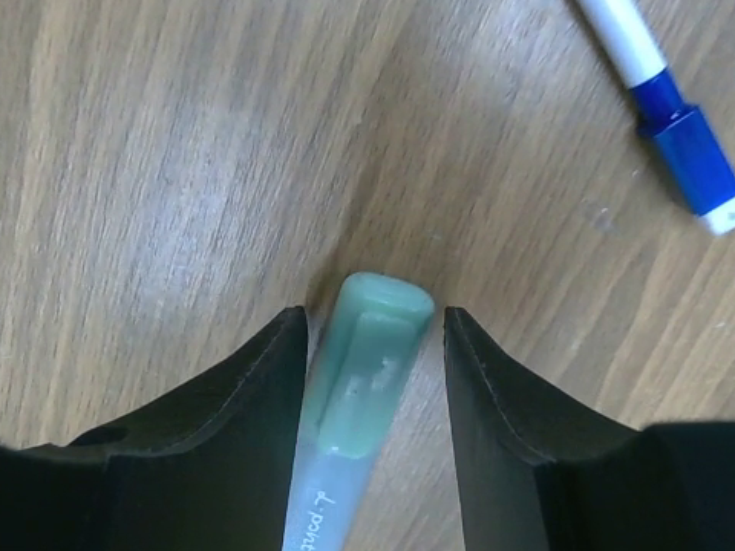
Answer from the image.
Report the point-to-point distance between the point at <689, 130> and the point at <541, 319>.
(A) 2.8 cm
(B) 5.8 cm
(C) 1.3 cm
(B)
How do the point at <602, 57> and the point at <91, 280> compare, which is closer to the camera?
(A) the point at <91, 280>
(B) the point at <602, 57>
(B)
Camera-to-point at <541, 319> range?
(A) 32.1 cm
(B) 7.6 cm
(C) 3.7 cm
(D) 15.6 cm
(D)
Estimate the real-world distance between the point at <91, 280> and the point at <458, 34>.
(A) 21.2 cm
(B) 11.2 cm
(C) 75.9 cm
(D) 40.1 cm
(B)
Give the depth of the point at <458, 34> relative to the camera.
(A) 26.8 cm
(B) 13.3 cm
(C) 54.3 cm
(B)
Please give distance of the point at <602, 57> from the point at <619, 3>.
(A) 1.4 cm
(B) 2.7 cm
(A)
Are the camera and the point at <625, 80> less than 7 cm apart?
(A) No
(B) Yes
(A)
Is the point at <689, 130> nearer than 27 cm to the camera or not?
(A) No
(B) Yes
(B)
